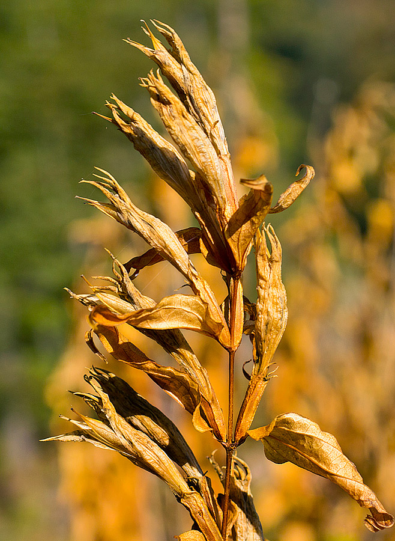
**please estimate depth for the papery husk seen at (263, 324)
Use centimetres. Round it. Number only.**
16

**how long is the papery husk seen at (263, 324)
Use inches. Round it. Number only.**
2

